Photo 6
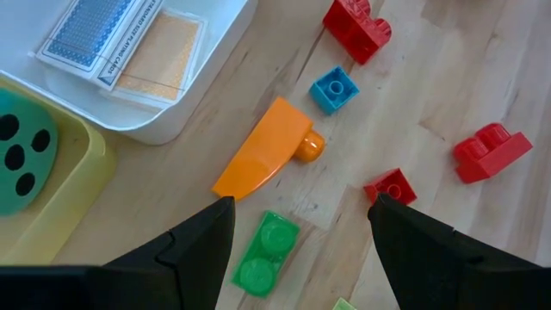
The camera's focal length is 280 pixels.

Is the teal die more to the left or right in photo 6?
left
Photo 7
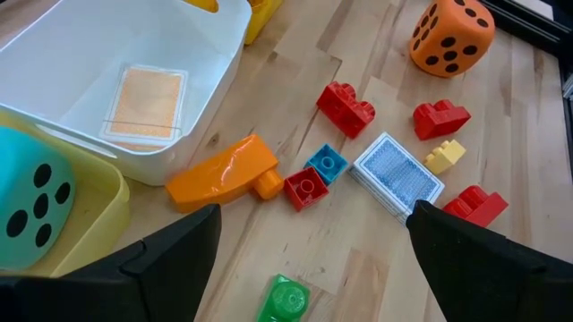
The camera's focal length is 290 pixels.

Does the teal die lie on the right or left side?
left
